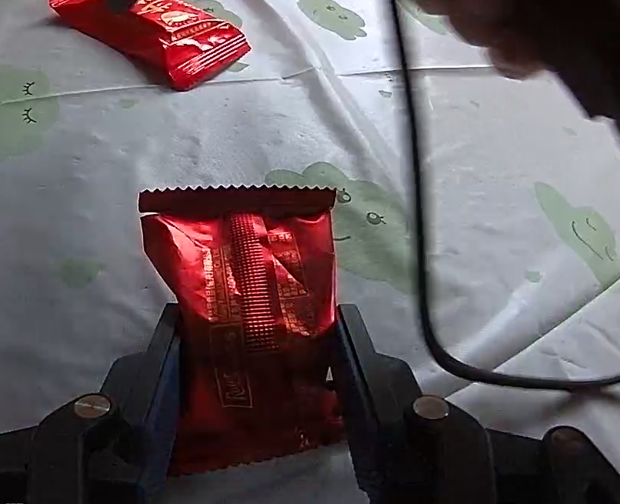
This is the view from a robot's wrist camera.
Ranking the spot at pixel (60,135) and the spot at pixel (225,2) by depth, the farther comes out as the spot at pixel (225,2).
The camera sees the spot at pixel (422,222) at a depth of 7.0 inches.
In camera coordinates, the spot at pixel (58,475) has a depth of 2.3 inches.
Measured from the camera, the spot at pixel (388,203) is 7.1 inches away.
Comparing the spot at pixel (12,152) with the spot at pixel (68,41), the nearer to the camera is the spot at pixel (12,152).
